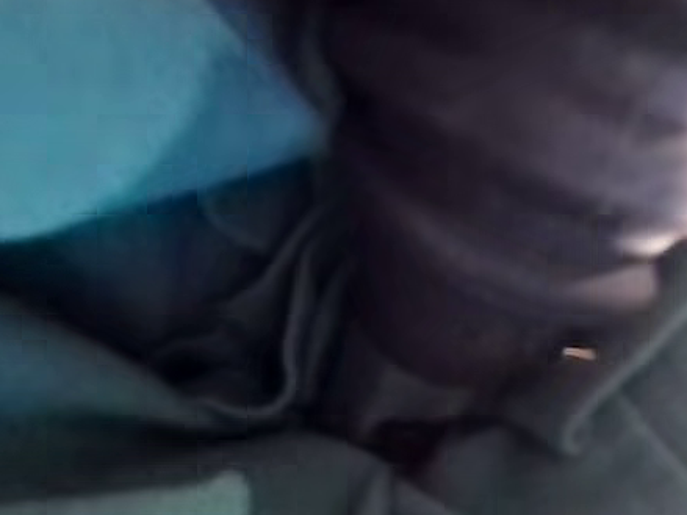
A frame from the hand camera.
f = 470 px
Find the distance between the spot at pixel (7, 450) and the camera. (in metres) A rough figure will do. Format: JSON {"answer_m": 0.06}
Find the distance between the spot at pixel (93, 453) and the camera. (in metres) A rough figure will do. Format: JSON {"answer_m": 0.07}
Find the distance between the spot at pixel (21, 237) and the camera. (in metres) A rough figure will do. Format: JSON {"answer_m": 0.07}
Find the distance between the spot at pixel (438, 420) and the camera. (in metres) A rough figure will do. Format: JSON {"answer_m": 0.08}
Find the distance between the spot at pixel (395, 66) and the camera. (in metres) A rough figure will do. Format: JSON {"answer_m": 0.06}
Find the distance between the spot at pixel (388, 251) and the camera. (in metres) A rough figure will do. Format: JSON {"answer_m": 0.07}
